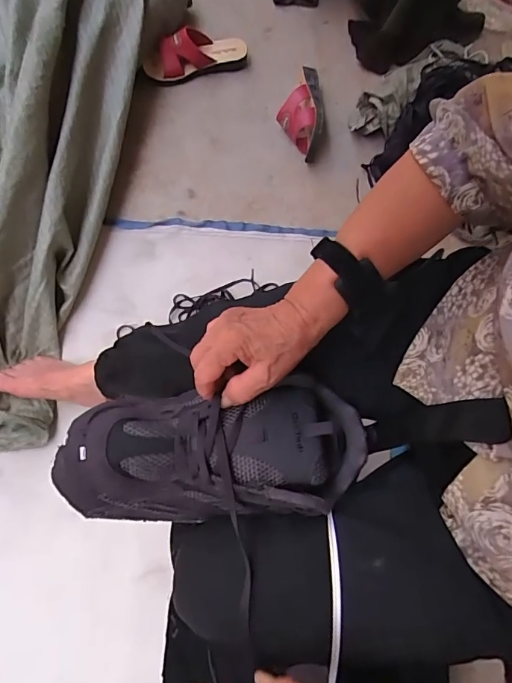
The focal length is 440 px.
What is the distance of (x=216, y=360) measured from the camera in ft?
1.169

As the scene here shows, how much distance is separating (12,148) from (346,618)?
79.5 centimetres

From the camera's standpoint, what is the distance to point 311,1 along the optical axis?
1073 millimetres

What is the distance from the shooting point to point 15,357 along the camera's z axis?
2.593 ft

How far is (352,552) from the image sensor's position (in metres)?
0.364

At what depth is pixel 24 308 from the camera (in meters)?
0.784

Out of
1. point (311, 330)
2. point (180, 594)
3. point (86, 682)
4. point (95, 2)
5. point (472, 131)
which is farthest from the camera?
point (95, 2)

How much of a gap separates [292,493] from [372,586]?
0.309 feet

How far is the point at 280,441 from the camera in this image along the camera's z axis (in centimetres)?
38.0

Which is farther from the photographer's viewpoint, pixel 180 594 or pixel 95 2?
pixel 95 2

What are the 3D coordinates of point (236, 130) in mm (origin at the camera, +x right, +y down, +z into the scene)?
(-43, -483, 964)

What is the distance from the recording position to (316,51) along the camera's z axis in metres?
1.046

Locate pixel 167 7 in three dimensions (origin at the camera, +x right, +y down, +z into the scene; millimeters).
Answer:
(-204, -772, 960)

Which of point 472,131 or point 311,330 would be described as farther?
point 311,330

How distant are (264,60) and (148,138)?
356 mm

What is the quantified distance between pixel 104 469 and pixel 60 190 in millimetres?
583

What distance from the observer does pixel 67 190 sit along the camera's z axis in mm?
775

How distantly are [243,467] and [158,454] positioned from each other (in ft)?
0.237

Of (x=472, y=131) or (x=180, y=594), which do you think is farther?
(x=180, y=594)

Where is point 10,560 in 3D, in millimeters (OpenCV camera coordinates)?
(-392, 347, 742)

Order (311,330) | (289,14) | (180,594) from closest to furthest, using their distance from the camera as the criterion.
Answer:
(311,330), (180,594), (289,14)

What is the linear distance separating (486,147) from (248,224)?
641 mm

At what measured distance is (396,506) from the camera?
393mm
